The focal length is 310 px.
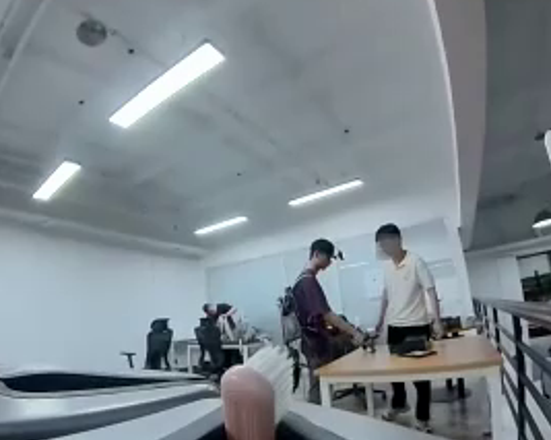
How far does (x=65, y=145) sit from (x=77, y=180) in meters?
1.194

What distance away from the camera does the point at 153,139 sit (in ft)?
13.709

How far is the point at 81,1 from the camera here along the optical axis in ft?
6.803

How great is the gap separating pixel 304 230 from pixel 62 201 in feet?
14.231

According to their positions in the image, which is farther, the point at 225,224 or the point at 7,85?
the point at 225,224

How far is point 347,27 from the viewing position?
111.37 inches

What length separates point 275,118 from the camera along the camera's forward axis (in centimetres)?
414.5

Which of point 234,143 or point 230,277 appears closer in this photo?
point 234,143

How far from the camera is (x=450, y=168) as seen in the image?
16.297 ft

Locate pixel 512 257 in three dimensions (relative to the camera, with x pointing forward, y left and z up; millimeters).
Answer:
(5337, -4638, -648)

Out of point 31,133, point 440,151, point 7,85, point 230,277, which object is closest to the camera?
point 7,85

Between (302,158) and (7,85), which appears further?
(302,158)

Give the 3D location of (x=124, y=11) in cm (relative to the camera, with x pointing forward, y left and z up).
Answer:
(229.5, 126.8, 183.4)

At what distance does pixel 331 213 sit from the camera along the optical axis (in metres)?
5.650

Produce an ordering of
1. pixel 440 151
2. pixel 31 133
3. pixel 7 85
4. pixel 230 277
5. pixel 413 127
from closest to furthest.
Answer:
1. pixel 7 85
2. pixel 31 133
3. pixel 413 127
4. pixel 440 151
5. pixel 230 277

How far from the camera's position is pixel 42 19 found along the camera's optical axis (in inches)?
83.17

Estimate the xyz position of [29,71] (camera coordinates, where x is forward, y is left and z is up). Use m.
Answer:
(2.588, 2.518, 1.608)

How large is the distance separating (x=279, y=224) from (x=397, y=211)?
215.3 centimetres

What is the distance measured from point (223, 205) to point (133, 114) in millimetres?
4168

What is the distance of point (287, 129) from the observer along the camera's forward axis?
14.479 ft

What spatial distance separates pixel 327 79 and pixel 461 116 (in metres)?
2.049

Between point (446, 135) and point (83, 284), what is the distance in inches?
258.40

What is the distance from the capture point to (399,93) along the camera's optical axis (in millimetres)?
3812
